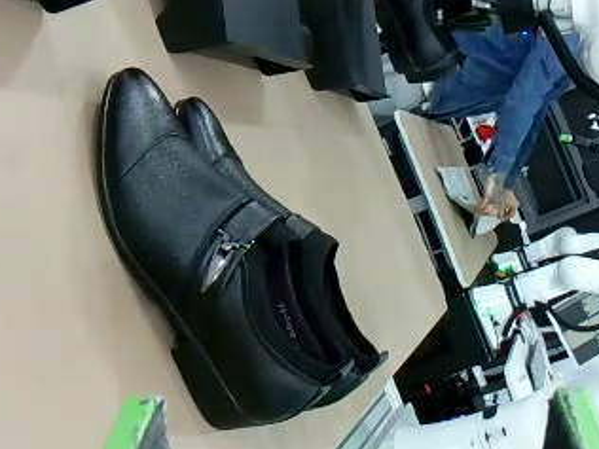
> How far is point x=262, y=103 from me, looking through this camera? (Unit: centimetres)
Around 83.4 cm
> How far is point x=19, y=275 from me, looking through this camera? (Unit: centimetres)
Around 36.9 cm
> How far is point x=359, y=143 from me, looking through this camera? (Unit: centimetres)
Around 114.5 cm
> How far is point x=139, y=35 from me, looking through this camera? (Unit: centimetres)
Around 60.6 cm
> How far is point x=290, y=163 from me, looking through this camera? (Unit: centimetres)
Around 85.8 cm
